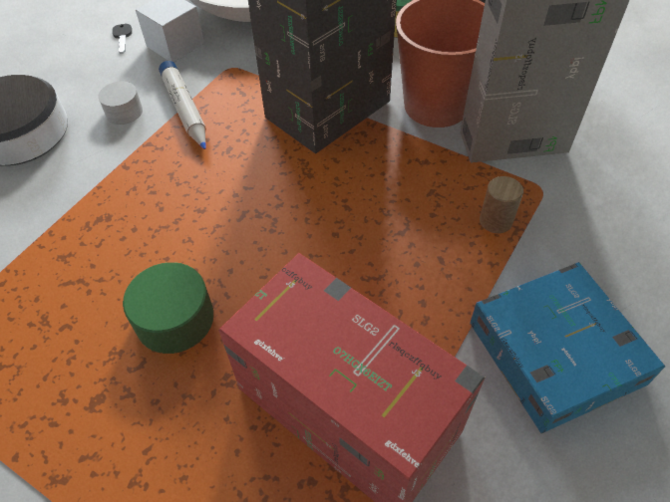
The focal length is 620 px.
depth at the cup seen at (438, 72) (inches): 19
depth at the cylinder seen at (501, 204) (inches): 17
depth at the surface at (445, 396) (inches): 12
